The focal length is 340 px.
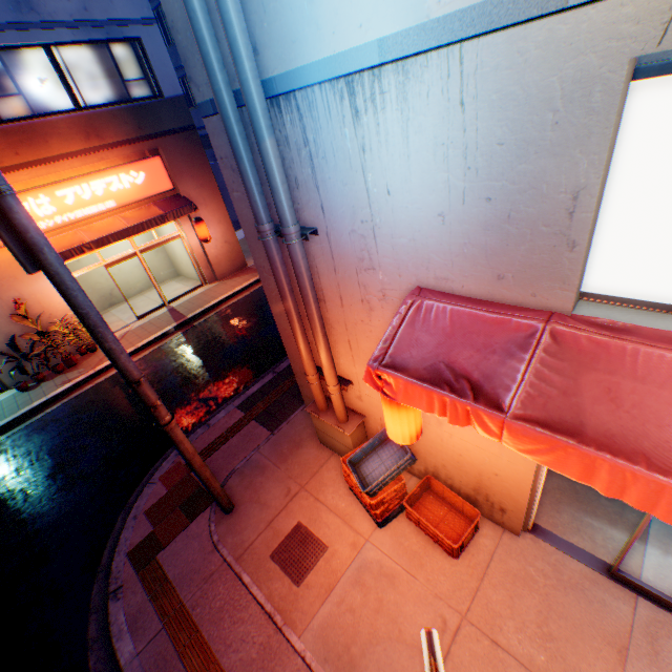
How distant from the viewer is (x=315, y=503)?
580cm

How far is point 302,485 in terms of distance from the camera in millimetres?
6117

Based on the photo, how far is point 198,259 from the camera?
47.2 feet

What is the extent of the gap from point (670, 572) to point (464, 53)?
6140mm

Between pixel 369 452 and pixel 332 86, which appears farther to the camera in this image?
pixel 369 452

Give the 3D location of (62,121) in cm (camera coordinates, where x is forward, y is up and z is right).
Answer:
(1000, 639, -814)

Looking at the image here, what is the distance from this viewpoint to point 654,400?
2.18 m

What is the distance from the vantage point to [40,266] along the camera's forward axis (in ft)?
10.8

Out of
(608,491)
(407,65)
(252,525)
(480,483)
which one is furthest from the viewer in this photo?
(252,525)

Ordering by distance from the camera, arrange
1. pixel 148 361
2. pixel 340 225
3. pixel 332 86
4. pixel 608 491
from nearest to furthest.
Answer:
pixel 608 491, pixel 332 86, pixel 340 225, pixel 148 361

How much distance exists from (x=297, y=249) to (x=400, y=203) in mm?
1402

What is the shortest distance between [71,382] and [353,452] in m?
9.96

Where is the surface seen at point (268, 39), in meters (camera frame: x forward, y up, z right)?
(3.11, 2.75, -0.63)

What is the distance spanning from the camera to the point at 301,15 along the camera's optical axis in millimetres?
2785

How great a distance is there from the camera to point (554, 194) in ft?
7.57

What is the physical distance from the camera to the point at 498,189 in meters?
2.53

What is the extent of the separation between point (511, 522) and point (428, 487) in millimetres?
1271

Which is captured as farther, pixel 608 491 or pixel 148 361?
pixel 148 361

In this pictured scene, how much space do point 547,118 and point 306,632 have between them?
5979 mm

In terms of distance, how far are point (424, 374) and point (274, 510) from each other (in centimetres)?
432

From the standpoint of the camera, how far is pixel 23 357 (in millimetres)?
9969

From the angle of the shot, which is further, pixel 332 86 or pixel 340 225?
pixel 340 225

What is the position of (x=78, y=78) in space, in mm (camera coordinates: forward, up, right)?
(10461, 8026, -8026)
